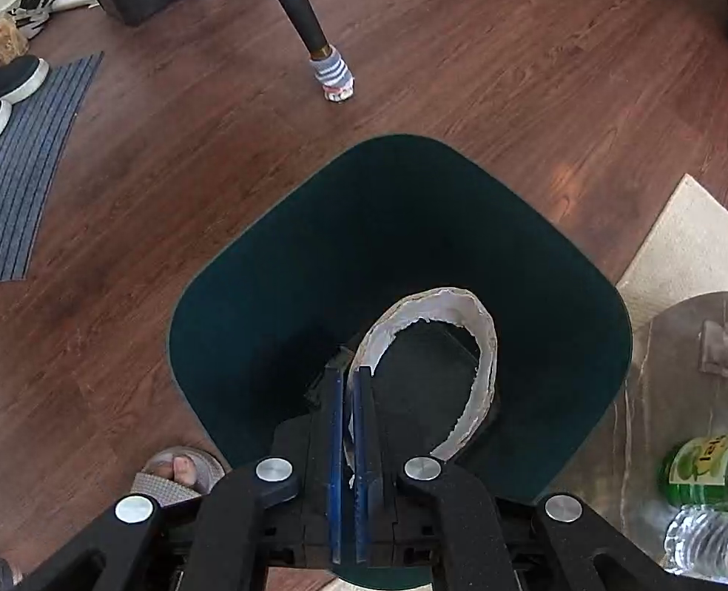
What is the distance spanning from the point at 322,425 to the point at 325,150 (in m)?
0.584

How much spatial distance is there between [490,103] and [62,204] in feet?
2.412

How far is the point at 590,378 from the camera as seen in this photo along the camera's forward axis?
25.6 cm

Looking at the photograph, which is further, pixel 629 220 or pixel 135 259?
pixel 135 259

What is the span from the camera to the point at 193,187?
2.072 feet

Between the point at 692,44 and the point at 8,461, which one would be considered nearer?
the point at 8,461

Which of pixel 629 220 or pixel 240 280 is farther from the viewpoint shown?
pixel 629 220

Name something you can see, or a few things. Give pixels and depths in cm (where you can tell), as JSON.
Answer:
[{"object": "wood floor", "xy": [496, 44], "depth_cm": 67.8}, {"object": "flattened cardboard tape ring", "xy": [441, 355]}, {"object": "beige rug", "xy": [703, 244], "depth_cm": 51.8}, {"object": "dark green bin", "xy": [274, 281], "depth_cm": 32.4}, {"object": "small crumpled scrap", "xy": [718, 348], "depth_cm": 34.7}]

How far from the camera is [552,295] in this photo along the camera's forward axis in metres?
0.292

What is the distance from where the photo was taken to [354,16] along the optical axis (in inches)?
28.93

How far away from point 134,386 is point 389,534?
563 mm

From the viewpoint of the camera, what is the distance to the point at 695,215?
533 millimetres

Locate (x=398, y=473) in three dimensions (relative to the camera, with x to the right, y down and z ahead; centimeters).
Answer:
(0.7, 3.4, 8.2)

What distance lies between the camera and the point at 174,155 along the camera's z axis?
0.658 meters

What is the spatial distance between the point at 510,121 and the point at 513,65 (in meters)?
0.133

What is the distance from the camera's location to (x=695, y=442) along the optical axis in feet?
0.949

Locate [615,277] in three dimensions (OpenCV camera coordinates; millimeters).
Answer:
(324, -18, 522)

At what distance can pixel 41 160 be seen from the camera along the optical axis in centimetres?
70.3
